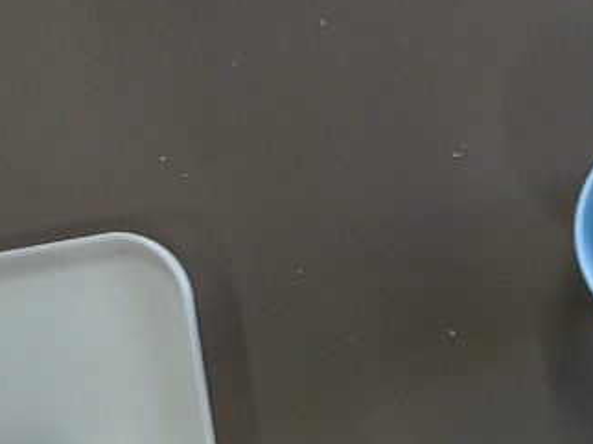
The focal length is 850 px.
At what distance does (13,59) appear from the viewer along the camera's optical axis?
421mm

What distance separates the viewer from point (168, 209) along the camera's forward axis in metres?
0.402

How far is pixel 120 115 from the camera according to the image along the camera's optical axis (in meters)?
0.407

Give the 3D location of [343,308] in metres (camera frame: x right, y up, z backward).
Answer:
(0.021, -0.038, -0.380)

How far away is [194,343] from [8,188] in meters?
0.118

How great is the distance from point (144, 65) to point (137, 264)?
3.60 inches

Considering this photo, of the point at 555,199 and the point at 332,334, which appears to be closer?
the point at 555,199

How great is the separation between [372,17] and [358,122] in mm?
47

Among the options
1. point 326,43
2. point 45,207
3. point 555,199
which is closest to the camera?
point 555,199

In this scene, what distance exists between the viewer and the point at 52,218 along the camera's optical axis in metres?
0.418

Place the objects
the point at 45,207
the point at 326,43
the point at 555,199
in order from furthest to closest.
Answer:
the point at 45,207 > the point at 326,43 > the point at 555,199

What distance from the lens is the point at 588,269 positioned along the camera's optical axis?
0.900 ft

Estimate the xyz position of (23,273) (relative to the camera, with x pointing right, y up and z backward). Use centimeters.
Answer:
(-12.6, -2.4, -42.0)

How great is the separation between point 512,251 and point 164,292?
0.520ft

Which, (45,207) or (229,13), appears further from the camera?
(45,207)

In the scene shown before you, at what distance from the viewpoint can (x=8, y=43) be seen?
42.1cm

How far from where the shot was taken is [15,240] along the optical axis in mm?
423

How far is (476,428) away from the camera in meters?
0.365

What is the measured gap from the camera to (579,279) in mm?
352

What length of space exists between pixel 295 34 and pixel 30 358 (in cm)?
19.5

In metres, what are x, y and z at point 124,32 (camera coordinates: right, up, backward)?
(-0.079, 0.088, -0.405)

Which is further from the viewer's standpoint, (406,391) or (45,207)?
(45,207)
